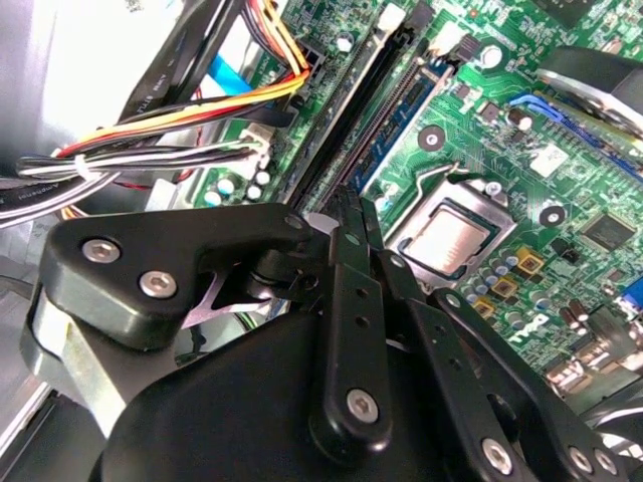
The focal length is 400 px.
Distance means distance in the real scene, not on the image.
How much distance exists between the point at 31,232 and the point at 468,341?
0.562ft

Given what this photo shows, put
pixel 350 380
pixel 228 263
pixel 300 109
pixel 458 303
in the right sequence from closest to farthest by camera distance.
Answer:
pixel 350 380 → pixel 228 263 → pixel 458 303 → pixel 300 109

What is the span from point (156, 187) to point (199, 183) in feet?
0.07

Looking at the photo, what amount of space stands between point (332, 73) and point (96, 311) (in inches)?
5.05

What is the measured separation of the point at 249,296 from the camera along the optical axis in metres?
0.12

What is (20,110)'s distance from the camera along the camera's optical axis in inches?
7.66

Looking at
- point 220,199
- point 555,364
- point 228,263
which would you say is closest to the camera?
point 228,263

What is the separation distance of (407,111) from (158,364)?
0.453 feet

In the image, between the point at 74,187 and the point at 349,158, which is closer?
the point at 74,187

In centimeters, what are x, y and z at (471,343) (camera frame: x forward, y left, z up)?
(11.1, -4.2, -3.0)

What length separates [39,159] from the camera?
0.13 m

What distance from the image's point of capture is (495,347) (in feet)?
0.35

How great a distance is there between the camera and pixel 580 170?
0.18 meters

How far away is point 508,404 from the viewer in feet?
0.32

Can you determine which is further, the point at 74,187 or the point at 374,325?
the point at 74,187

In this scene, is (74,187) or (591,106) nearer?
(591,106)

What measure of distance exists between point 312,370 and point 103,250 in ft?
0.15

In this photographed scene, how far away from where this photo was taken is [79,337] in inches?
2.79

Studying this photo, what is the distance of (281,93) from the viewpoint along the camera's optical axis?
135 millimetres

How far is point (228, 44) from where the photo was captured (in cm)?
16.9

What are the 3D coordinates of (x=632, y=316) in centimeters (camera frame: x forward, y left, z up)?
(22.0, -17.5, -4.4)

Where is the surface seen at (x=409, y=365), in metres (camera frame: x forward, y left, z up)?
(0.091, -0.020, -0.029)

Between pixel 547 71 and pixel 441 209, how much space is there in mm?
74
